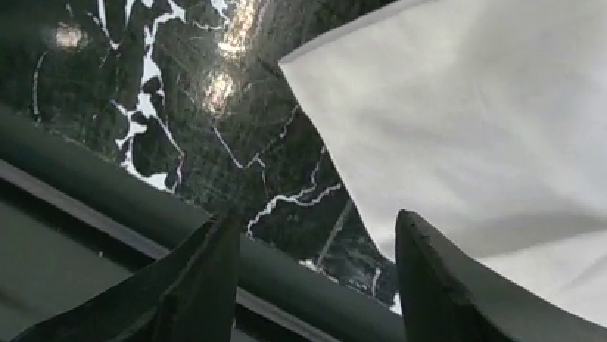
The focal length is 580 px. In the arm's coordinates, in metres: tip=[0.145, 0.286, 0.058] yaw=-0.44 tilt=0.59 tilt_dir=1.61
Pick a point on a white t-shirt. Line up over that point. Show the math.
White t-shirt: at (582, 86)
Where the gripper would land: (358, 164)
Gap right in the image ≈ 0.064 m
Gap up in the image ≈ 0.030 m
Image right, in the arm's axes = (cos(yaw), sin(yaw)) = (cos(-0.44), sin(-0.44)) = (0.905, -0.426)
Image up, in the arm's axes = (-sin(yaw), cos(yaw)) = (0.426, 0.905)
Move = gap right * image right + gap up * image up = 0.064 * (0.905, -0.426) + 0.030 * (0.426, 0.905) = (0.071, 0.000) m
Goal = tip + move = (0.145, 0.286) + (0.071, 0.000) = (0.216, 0.286) m
Distance to move = sqrt(0.071^2 + 0.000^2) = 0.071 m
Lined up to begin with (within 0.02 m)? 0.071 >= 0.02, so no
